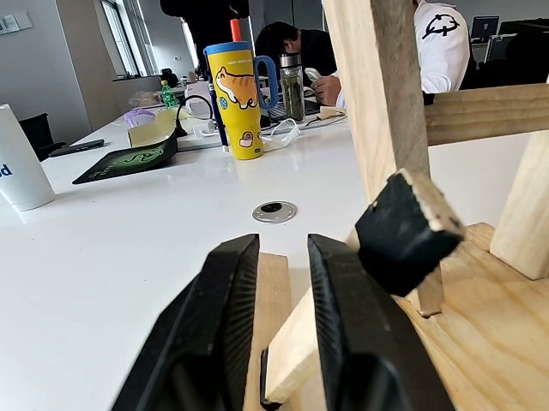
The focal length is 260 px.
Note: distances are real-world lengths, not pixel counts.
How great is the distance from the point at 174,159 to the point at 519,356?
66.8cm

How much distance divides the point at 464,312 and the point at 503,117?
111 mm

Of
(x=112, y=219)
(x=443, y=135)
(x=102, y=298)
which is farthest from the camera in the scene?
(x=112, y=219)

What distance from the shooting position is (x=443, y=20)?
2.594 feet

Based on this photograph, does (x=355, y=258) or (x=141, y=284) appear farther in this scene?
(x=141, y=284)

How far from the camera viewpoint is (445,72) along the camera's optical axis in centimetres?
75.0

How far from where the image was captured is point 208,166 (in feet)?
1.808

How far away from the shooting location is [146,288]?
0.806 feet

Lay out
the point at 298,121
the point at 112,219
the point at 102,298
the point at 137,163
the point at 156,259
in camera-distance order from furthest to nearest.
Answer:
1. the point at 298,121
2. the point at 137,163
3. the point at 112,219
4. the point at 156,259
5. the point at 102,298

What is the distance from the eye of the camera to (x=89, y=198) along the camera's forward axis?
18.62 inches

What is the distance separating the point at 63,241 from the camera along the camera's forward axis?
0.348 meters

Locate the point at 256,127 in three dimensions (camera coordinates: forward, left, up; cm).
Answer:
(54.3, 4.9, 20.4)

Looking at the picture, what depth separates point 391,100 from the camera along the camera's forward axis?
102mm

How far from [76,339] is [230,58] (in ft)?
1.549

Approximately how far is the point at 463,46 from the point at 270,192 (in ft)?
2.726

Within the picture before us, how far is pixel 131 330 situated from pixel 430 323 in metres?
0.214

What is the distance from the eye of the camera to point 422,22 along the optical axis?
83.7 centimetres

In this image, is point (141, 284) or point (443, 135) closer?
point (443, 135)

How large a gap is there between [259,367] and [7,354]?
0.696ft

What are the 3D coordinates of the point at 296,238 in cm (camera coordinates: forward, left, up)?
(28.4, -1.8, -1.6)

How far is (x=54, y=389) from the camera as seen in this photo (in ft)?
0.563

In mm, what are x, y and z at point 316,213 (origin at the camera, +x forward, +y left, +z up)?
(325, -45, 13)
